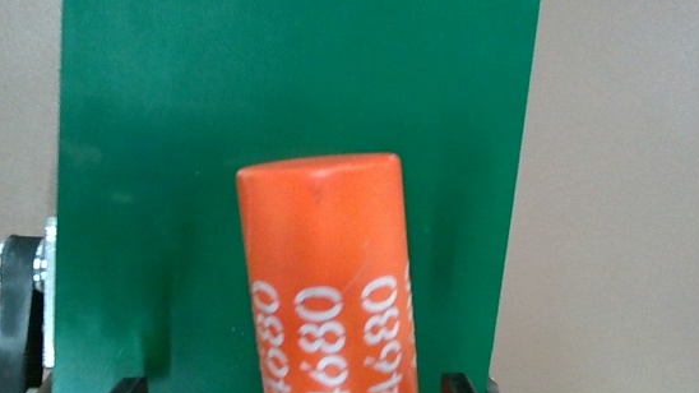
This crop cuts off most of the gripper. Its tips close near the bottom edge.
Q1. How far am I from the orange cylinder at (328,310), measured at the fingertips in centimeters? Just the number.
A1. 5.9

